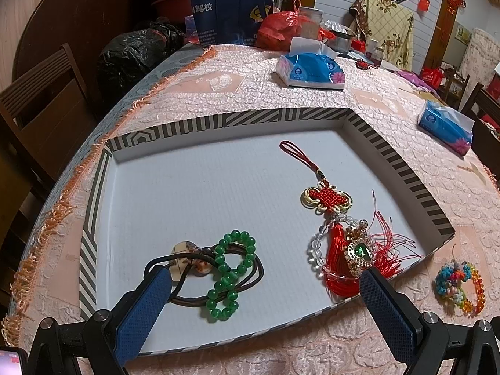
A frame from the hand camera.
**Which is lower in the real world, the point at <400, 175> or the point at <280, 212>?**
The point at <280, 212>.

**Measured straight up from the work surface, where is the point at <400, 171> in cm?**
2.6 cm.

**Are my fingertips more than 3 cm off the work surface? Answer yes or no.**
Yes.

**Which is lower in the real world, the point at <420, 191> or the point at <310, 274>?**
The point at <310, 274>.

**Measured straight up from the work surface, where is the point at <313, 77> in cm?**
2.4 cm.

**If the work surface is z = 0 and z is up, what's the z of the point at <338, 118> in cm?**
2.2 cm.

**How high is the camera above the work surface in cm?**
16.9 cm.

